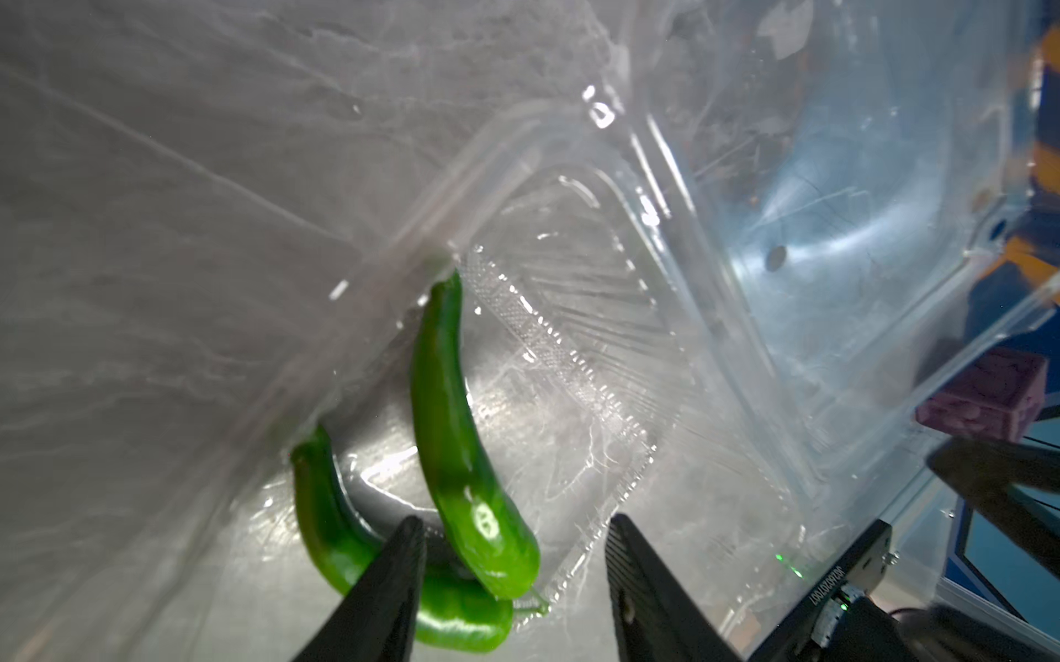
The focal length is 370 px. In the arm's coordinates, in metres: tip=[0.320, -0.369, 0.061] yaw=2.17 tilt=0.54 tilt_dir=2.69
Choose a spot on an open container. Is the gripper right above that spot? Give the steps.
Open container: pixel (603, 356)
Where the gripper would land: (490, 491)
Offset right in the picture ~ 0.059 m
Offset up in the picture ~ 0.026 m
Picture right, in the arm's axes = (cos(yaw), sin(yaw)) = (cos(2.17), sin(2.17)) = (-0.564, 0.826)
Picture up, in the arm's axes = (-sin(yaw), cos(yaw)) = (-0.826, -0.564)
Move = offset right * picture right + offset up * picture up = 0.059 * (-0.564, 0.826) + 0.026 * (-0.826, -0.564) = (-0.055, 0.034) m
Target = tip + move = (0.320, -0.369) + (-0.055, 0.034) = (0.265, -0.335) m
Distance to move = sqrt((-0.055)**2 + 0.034**2) = 0.065 m
Lined up (within 0.02 m)? 0.065 >= 0.02, so no
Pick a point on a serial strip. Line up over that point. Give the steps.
Serial strip: pixel (825, 578)
Where the gripper would land: (490, 491)
Offset right in the picture ~ 0.318 m
Offset up in the picture ~ -0.196 m
Picture right, in the arm's axes = (cos(yaw), sin(yaw)) = (cos(2.17), sin(2.17)) = (-0.564, 0.826)
Picture up, in the arm's axes = (-sin(yaw), cos(yaw)) = (-0.826, -0.564)
Move = offset right * picture right + offset up * picture up = 0.318 * (-0.564, 0.826) + (-0.196) * (-0.826, -0.564) = (-0.017, 0.373) m
Target = tip + move = (0.320, -0.369) + (-0.017, 0.373) = (0.303, 0.004) m
Distance to move = sqrt((-0.017)**2 + 0.373**2) = 0.373 m
Lined up before the move (within 0.02 m)? 0.373 >= 0.02, so no
